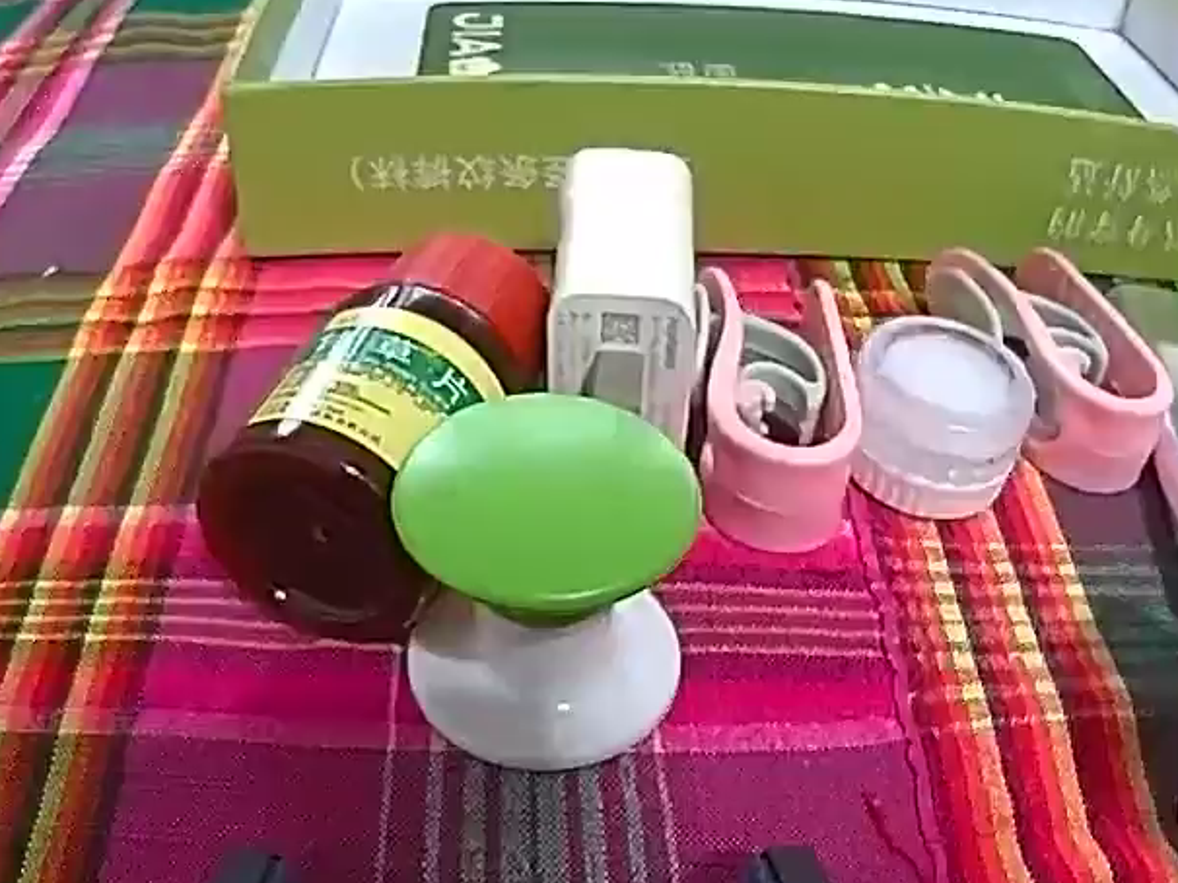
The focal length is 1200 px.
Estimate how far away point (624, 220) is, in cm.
16.1
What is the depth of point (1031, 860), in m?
0.127
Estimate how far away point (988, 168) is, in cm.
19.5
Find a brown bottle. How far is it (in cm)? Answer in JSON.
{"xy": [448, 335], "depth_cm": 14.8}
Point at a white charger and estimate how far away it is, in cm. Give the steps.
Location: (621, 273)
Edge pixels: (553, 291), (696, 299)
Size in pixels = sqrt((696 - 553)**2 + (299 - 291)**2) = 143 px
Real size ~ 1.9 cm
Depth = focal length * real size / size in pixels = 1200 * 1.9 / 143 = 15.9 cm
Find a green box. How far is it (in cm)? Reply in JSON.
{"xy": [1161, 142], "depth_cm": 18.8}
